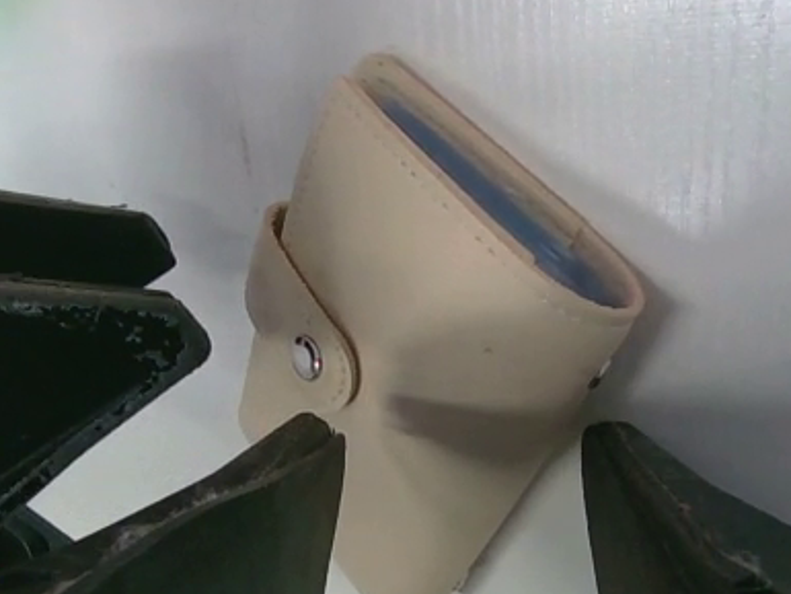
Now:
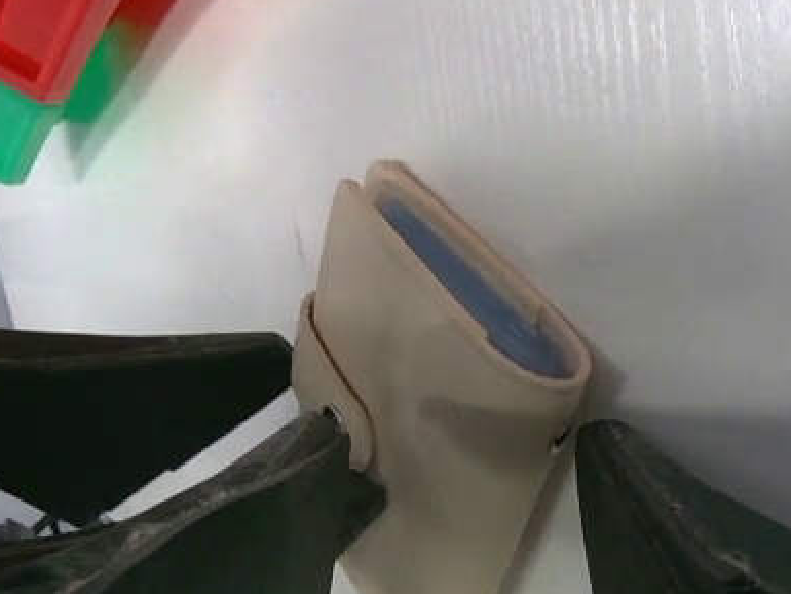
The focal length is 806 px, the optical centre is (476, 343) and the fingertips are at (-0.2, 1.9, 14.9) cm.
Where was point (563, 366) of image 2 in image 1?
[607, 295]
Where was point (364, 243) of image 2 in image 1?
[363, 148]
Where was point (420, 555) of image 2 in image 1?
[407, 498]
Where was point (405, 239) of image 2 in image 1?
[419, 145]
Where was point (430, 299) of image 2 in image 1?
[451, 212]
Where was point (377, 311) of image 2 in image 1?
[374, 228]
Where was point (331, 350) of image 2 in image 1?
[307, 273]
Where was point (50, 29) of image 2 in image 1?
out of view
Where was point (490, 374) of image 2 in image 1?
[525, 297]
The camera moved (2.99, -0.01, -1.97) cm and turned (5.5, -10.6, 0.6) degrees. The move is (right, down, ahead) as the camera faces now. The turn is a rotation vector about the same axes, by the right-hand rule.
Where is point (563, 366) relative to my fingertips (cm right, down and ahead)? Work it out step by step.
Same point in image 1: (607, 295)
Lens distortion: small
Corrected for the turn = (607, 295) rotated by (-5.5, 10.6, -0.6) degrees = (766, 370)
Shift in x = 766 - 563 = 203 px
Pixels from centre = 766 - 476 = 290 px
Depth = (focal length * move right - pixels from centre * move ahead) / shift = (806 * 2.99 - 290 * (-1.97)) / 203 = (2409.94 - (-571.3)) / 203 = 2981.24 / 203 = 14.7 cm
Right of the camera = (x - centre x) * depth / focal length = (563 - 476) * 14.7 / 806 = 1.6 cm
Down from the camera = (y - centre y) * depth / focal length = (366 - 343) * 14.7 / 806 = 0.4 cm
From the fingertips = (right, down, depth) - fingertips = (1.6, 0.4, 14.7) - (-0.2, 1.9, 14.9) = (1.8, -1.5, -0.2) cm
Would the fingertips close on that exact spot? maybe
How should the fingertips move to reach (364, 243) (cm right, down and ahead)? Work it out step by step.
Same point in image 1: (363, 148)
Lens distortion: small
Corrected for the turn = (363, 148) rotated by (-5.5, 10.6, -0.6) degrees = (512, 230)
Shift in x = 512 - 364 = 148 px
Pixels from centre = 512 - 476 = 36 px
Depth = (focal length * move right - pixels from centre * move ahead) / shift = (806 * 2.99 - 36 * (-1.97)) / 148 = (2409.94 - (-70.92)) / 148 = 2480.86 / 148 = 16.8 cm
Right of the camera = (x - centre x) * depth / focal length = (364 - 476) * 16.8 / 806 = -2.3 cm
Down from the camera = (y - centre y) * depth / focal length = (243 - 343) * 16.8 / 806 = -2.1 cm
From the fingertips = (right, down, depth) - fingertips = (-2.3, -2.1, 16.8) - (-0.2, 1.9, 14.9) = (-2.1, -4.0, 1.9) cm
Would the fingertips close on that exact spot? no
